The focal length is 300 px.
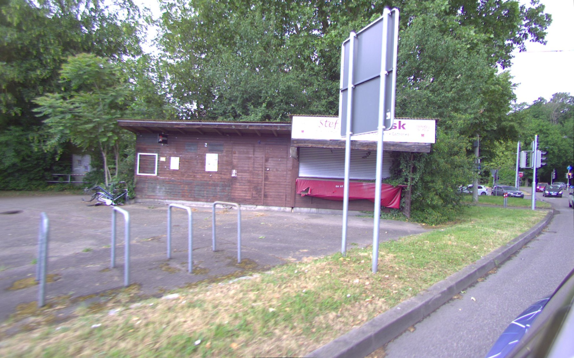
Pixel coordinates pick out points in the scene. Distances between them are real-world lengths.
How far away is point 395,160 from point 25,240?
9424mm

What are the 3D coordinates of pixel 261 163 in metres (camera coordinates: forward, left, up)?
(10.17, 0.74, 0.41)

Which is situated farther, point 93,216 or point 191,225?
point 93,216

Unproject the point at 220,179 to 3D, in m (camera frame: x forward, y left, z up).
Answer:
(10.35, 2.18, -0.13)

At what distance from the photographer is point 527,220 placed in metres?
10.7

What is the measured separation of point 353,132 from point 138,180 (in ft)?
28.7

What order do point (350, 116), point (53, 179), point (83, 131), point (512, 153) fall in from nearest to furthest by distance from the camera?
1. point (350, 116)
2. point (83, 131)
3. point (53, 179)
4. point (512, 153)

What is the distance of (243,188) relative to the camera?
10.2 metres

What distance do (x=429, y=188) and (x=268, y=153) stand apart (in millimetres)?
5394

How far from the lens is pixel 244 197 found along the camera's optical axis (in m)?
10.2

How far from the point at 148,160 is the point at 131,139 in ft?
6.58

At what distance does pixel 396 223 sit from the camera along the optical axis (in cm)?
852

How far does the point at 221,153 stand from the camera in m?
10.4

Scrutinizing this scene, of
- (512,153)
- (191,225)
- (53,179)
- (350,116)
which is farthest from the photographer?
(512,153)

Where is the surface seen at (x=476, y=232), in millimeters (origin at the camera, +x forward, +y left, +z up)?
(7304, -4750, -1356)

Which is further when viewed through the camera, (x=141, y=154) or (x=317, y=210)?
(x=141, y=154)

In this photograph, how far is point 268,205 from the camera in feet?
33.3

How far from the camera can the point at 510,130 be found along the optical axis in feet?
82.9

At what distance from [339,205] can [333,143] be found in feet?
8.05

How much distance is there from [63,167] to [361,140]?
58.0 feet

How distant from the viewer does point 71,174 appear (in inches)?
690

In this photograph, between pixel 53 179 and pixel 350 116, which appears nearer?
pixel 350 116

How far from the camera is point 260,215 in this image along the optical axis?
9.08 meters
